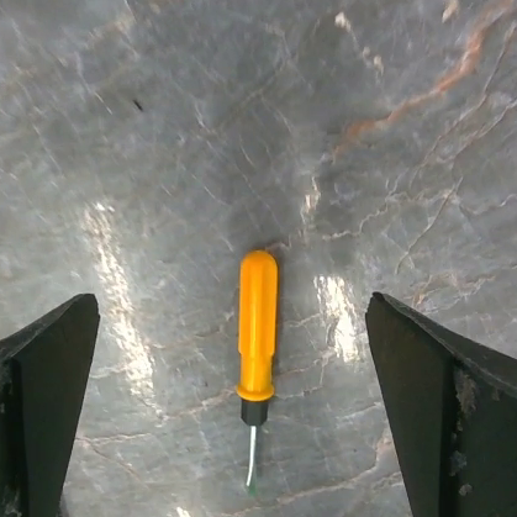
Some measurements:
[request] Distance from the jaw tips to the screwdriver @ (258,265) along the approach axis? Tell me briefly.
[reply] Around 56 mm to go.
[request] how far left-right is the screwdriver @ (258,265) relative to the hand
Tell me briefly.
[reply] 12 mm to the right.
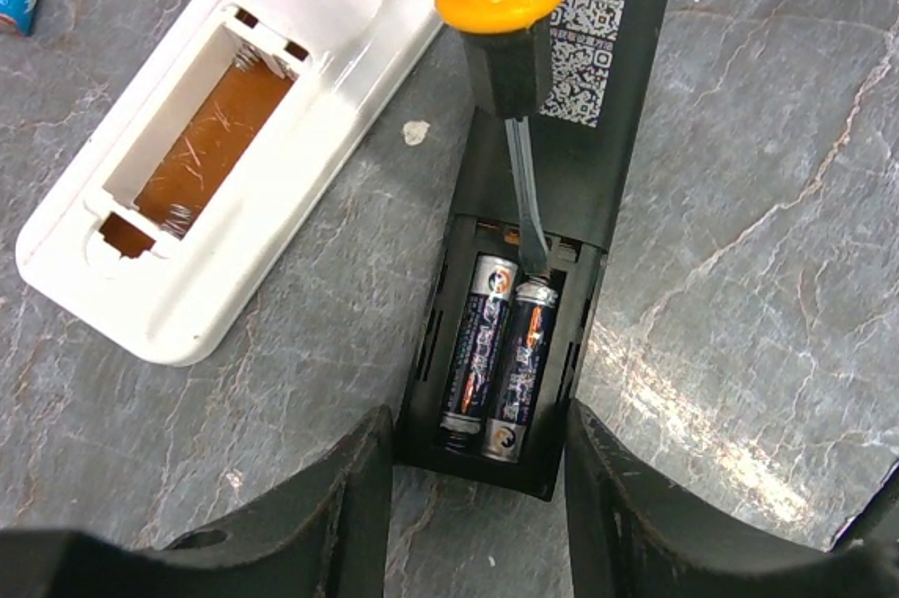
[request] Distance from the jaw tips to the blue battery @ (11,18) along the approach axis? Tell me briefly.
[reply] Around 76 mm to go.
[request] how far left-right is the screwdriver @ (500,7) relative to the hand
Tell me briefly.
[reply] 4 mm to the right.
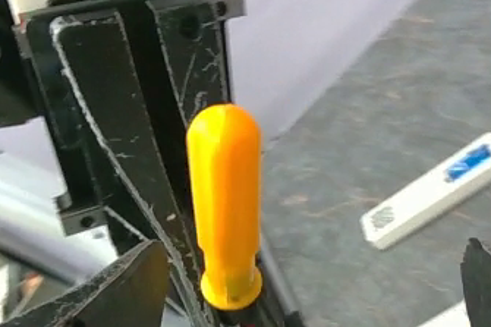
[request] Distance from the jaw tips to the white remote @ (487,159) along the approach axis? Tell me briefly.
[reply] Around 250 mm to go.
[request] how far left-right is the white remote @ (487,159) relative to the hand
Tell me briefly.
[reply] 149 mm to the right.
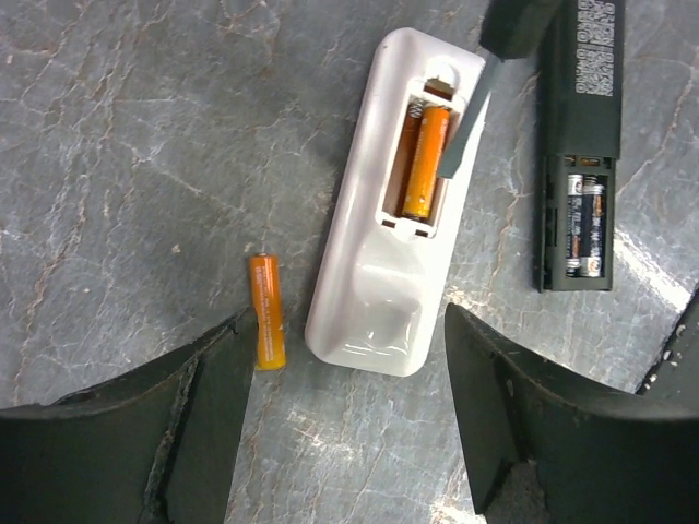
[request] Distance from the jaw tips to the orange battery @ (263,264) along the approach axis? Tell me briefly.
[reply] Around 23 mm to go.
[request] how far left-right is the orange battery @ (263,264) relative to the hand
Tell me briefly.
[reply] 32 mm to the left.
